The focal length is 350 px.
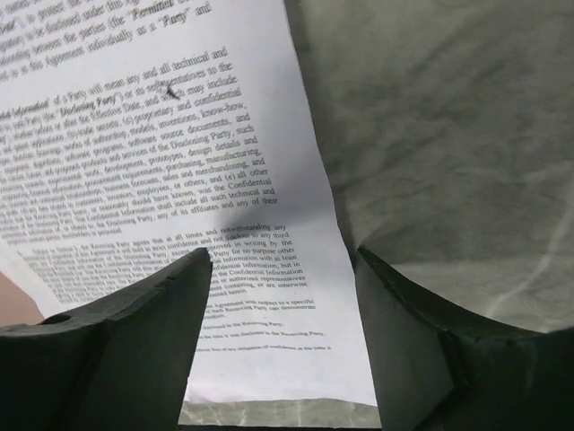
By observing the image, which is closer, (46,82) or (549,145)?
(549,145)

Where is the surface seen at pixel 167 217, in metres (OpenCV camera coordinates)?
(-0.057, 0.002, 0.157)

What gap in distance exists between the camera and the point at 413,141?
0.376 ft

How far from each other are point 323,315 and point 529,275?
91 mm

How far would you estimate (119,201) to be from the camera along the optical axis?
0.157 meters

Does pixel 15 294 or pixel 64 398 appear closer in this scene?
pixel 64 398

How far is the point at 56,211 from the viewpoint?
0.169m

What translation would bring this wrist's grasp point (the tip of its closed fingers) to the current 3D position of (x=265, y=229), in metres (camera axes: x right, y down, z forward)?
(-0.007, -0.012, 0.001)

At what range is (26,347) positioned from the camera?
48 mm

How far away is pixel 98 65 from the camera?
122 millimetres

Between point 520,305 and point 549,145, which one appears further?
point 520,305

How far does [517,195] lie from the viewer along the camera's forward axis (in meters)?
0.118

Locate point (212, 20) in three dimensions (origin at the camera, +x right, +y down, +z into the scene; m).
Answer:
(-0.025, -0.058, 0.106)

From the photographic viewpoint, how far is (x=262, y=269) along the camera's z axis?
0.165 m

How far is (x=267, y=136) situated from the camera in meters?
0.125

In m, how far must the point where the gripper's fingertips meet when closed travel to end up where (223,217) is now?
0.030

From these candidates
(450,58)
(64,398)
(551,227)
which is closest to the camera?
(64,398)

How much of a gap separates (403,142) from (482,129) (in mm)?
24

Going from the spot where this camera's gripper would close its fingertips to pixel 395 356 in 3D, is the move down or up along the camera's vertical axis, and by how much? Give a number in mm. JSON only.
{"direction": "down", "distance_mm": 17}

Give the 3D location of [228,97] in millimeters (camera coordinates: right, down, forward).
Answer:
(-22, -39, 119)

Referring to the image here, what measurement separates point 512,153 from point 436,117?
27 mm

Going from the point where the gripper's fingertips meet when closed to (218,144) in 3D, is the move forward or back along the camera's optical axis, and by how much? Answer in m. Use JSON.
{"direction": "back", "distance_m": 0.019}

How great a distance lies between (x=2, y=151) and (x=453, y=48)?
7.20 inches

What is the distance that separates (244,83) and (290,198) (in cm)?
4.6

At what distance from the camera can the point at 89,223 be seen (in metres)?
0.169

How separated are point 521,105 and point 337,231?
7.5 centimetres

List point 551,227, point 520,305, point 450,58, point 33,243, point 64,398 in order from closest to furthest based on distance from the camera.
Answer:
point 64,398 → point 450,58 → point 551,227 → point 520,305 → point 33,243
